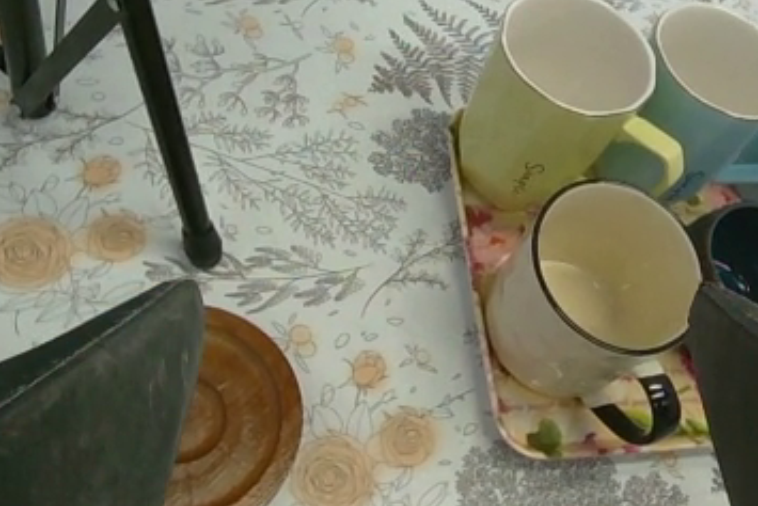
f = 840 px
Q1. Looking across the image horizontally, which side of the floral tray @ (541, 425) are the gripper fingers on?
A1. Left.

Q2. If the gripper travels 19 cm the way it's pointing, do its fingertips pass the point level with the floral tray @ (541, 425)? Yes or no?
A2. Yes.

